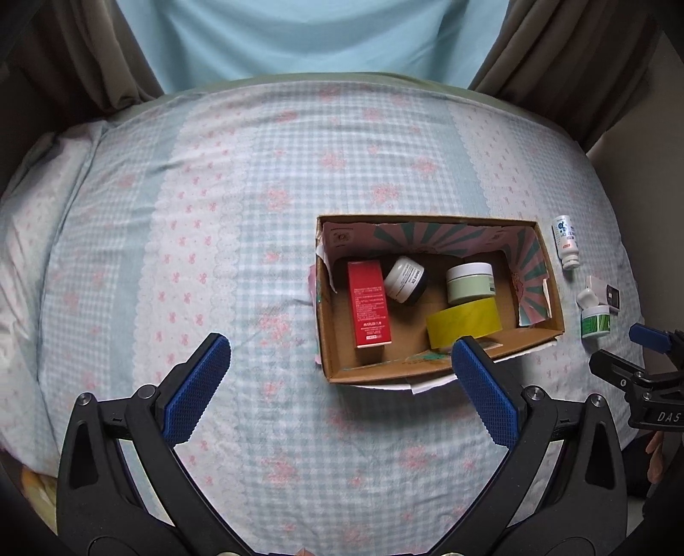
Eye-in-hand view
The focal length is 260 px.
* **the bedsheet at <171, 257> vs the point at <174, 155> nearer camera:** The bedsheet at <171, 257>.
